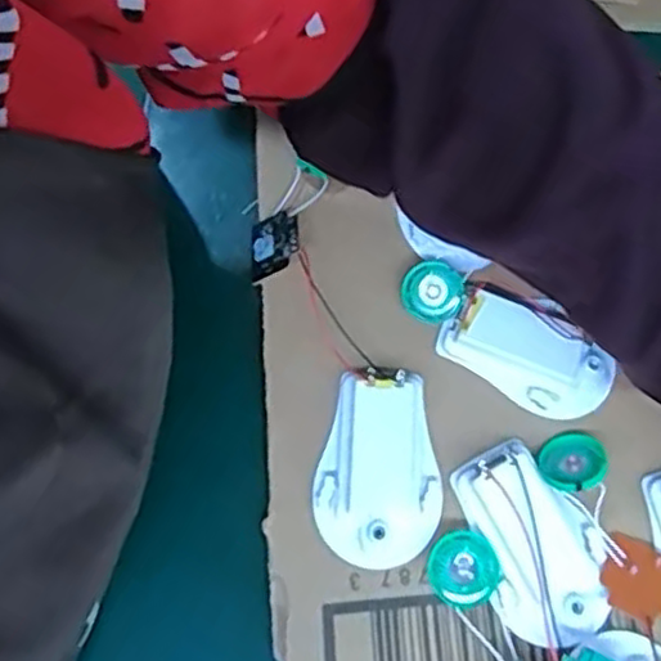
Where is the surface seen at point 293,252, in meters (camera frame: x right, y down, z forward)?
(-0.016, -0.037, 0.376)

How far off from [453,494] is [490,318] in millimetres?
78

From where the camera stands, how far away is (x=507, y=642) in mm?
341

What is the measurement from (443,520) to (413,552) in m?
0.019

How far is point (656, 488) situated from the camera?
0.354 metres

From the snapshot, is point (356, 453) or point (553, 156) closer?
point (553, 156)

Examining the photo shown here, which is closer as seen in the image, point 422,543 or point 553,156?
point 553,156

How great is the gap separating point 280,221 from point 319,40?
0.512 ft

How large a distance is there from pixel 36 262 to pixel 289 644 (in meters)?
0.191

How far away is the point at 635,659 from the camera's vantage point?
33.5cm

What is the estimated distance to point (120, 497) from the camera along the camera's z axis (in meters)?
0.273

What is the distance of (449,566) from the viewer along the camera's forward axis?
13.71 inches

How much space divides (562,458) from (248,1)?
23.5cm

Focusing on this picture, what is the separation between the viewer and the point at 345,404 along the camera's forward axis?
0.363 m

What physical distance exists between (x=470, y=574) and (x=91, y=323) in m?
0.187

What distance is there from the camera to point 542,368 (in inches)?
14.18

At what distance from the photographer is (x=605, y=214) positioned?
0.249 meters

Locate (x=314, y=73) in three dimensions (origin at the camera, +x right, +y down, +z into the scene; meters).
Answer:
(-0.005, -0.079, 0.243)

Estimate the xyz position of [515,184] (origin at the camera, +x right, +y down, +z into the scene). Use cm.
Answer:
(5.9, -4.7, 25.5)

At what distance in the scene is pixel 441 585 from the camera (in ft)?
1.138
